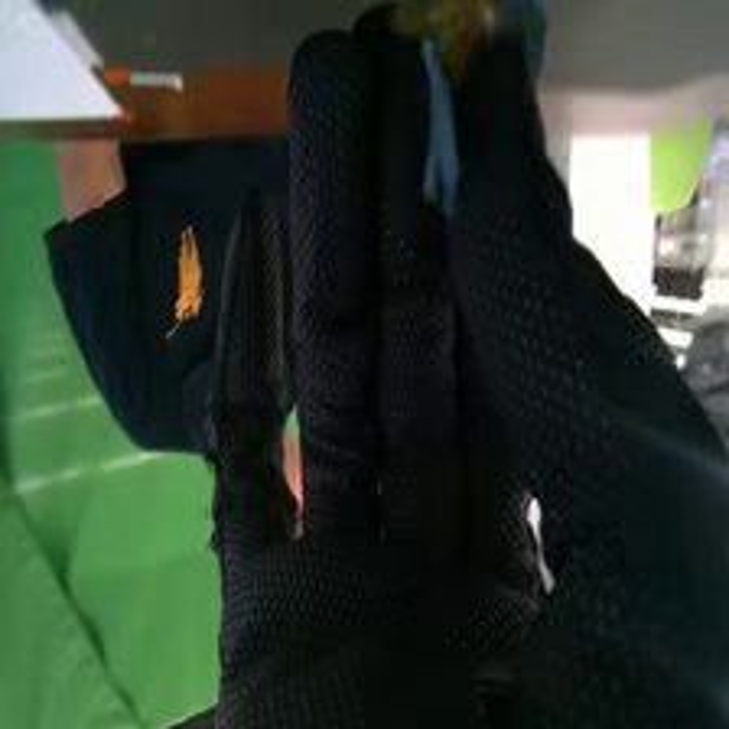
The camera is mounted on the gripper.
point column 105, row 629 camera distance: 1.138 m
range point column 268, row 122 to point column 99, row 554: 1.189 m
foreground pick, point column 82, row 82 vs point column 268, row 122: Point column 82, row 82
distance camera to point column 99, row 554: 1.111 m
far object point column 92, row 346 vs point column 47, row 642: Point column 47, row 642
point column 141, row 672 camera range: 1.195 m
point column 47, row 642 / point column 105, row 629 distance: 0.139 m
